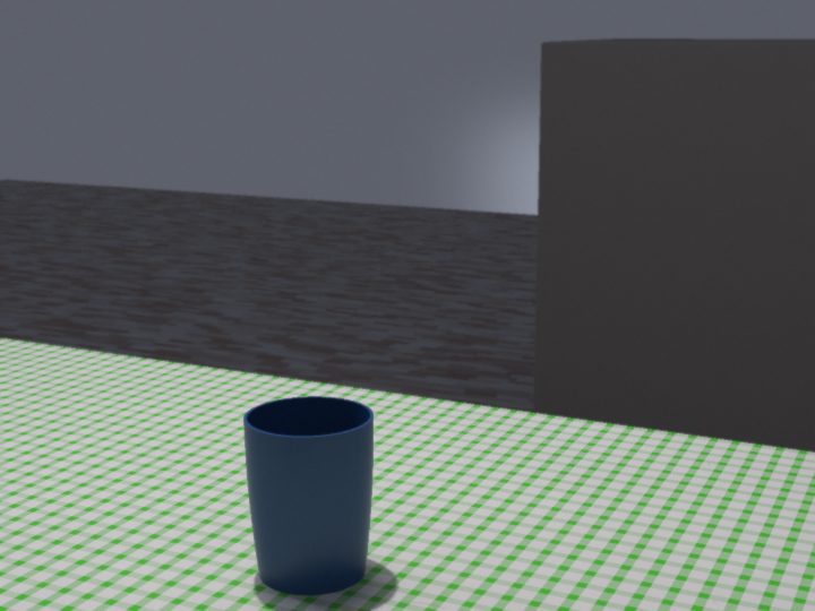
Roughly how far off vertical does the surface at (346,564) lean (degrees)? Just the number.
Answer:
6
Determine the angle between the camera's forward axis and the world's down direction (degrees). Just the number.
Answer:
77
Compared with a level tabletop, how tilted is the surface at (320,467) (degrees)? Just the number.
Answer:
89
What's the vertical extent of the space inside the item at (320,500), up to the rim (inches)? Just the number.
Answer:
2.1
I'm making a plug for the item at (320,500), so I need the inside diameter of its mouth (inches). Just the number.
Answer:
1.7
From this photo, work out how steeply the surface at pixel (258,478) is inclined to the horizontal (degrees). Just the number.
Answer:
88
